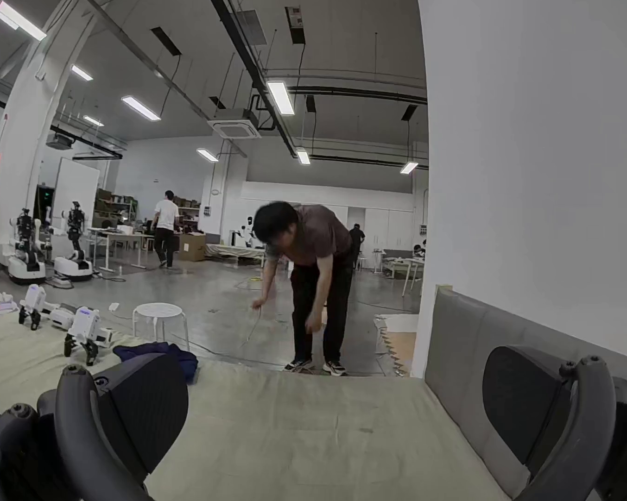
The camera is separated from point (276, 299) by 4.20 meters.
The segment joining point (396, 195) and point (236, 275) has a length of 6.25 meters.
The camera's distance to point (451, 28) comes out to 0.87 meters.
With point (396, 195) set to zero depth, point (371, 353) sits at -6.80 meters.
